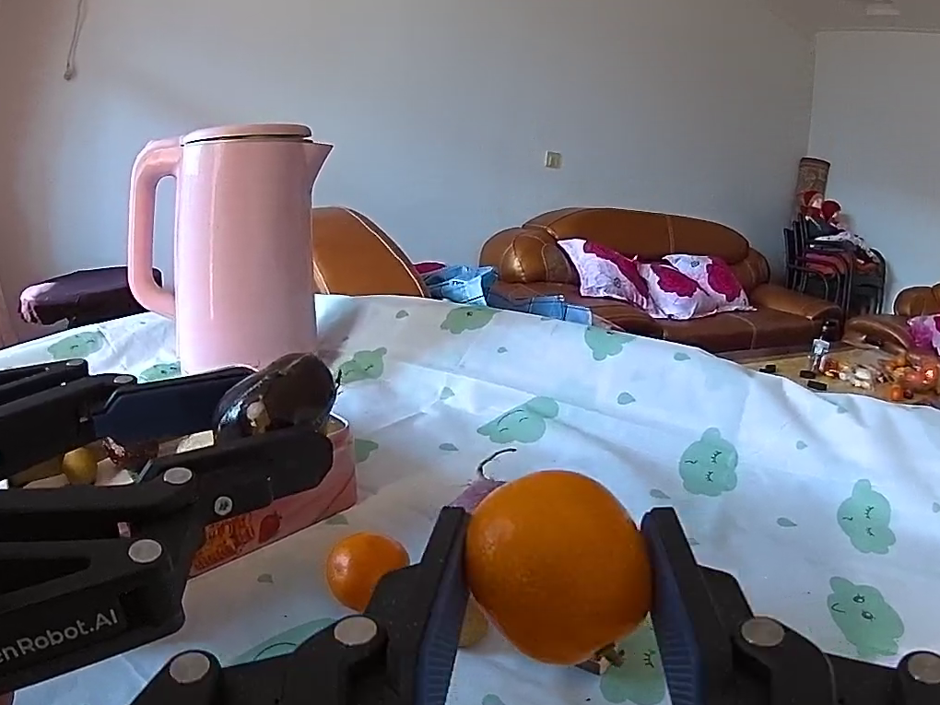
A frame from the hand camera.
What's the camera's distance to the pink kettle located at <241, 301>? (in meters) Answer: The distance between the lens and the pink kettle located at <241, 301> is 0.420 m.
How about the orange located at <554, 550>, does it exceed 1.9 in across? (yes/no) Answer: No.
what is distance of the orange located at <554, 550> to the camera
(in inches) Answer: The orange located at <554, 550> is at a depth of 4.0 in.
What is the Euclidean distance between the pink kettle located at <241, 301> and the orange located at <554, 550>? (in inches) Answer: In the real scene, the pink kettle located at <241, 301> and the orange located at <554, 550> are separated by 16.7 in, point to point.
